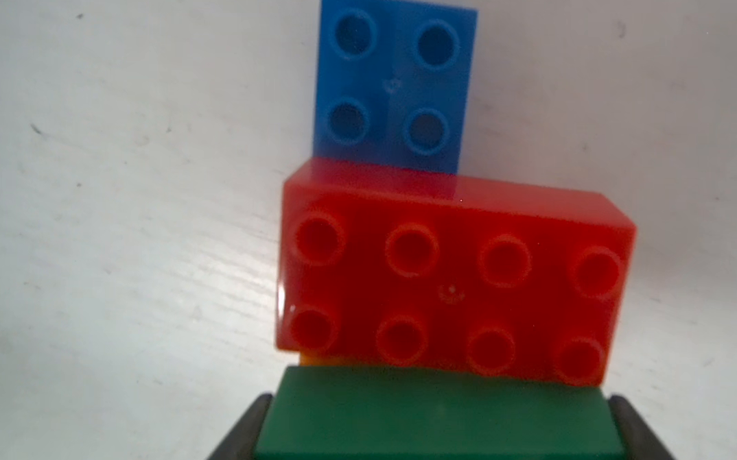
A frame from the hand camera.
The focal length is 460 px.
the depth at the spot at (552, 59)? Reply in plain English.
I'd say 0.102m.
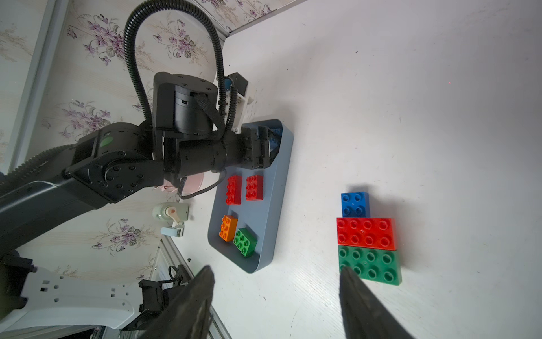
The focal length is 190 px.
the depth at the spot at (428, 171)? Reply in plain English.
I'd say 0.226m.
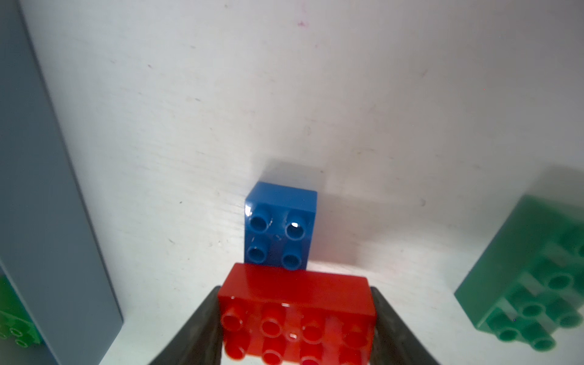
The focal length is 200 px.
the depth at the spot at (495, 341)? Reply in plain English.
I'd say 0.129m.
